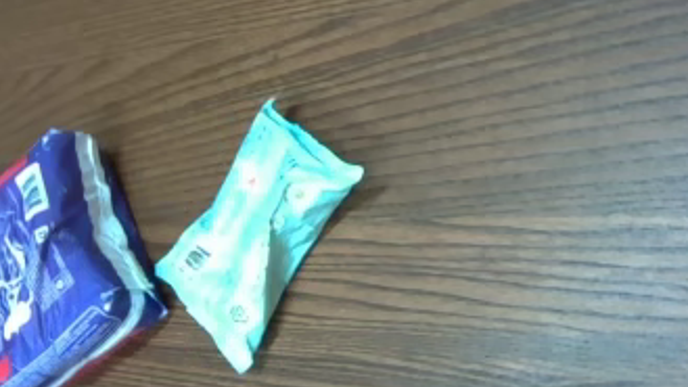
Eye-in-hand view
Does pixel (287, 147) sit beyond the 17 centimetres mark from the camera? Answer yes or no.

Yes.

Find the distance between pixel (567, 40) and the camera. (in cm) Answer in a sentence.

The distance from the camera to pixel (567, 40) comes out to 33.2 centimetres.

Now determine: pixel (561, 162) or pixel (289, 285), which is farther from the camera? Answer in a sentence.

For pixel (561, 162) versus pixel (289, 285), the deeper object is pixel (289, 285).

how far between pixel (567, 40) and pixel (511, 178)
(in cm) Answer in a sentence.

The distance separating pixel (567, 40) and pixel (511, 178) is roughly 7.3 centimetres.

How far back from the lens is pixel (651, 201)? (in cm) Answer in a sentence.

The z-distance from the camera to pixel (651, 201) is 30.0 centimetres.

